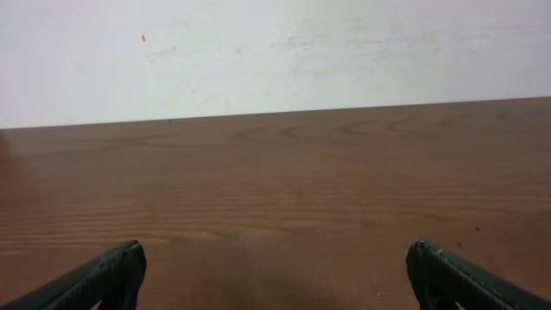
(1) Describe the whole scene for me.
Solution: A bare brown surface with a wood grain look fills most of the view, with a whitish, lightly marked area behind it. Two dark gripper fingers reach in from the bottom left and bottom right corners. No objects are set out on the surface, apart from a few tiny specks.
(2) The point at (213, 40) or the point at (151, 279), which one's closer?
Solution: the point at (151, 279)
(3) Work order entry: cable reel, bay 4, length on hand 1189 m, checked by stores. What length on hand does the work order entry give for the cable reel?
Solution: 1189 m
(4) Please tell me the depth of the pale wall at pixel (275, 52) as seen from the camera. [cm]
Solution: 54.2 cm
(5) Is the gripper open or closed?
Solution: It is open.
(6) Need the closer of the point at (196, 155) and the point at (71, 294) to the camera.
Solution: the point at (71, 294)
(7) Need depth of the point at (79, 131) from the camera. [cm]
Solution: 57.0 cm
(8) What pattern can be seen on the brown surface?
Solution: It has a wood grain pattern of darker streaks running mostly from side to side.
